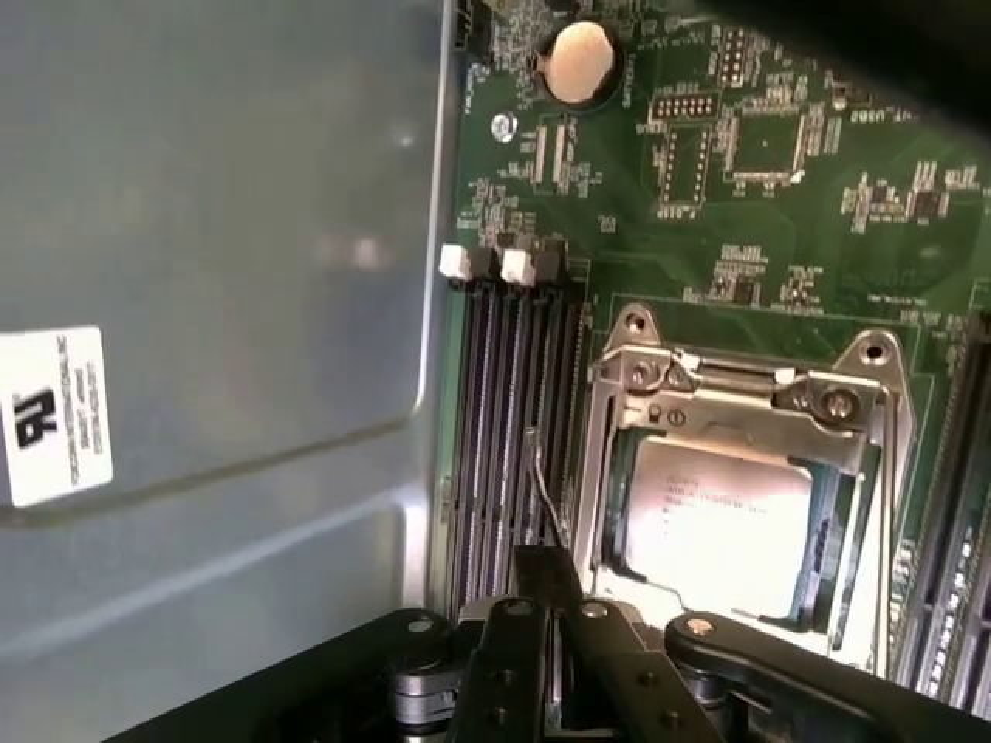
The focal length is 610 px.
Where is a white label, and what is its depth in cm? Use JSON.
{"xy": [53, 386], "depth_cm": 10.5}
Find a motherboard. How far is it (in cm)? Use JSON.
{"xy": [717, 256], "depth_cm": 15.2}
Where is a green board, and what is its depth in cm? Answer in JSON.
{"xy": [785, 212], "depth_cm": 14.3}
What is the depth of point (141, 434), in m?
0.119
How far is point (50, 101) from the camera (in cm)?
9.8
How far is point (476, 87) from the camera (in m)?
0.181
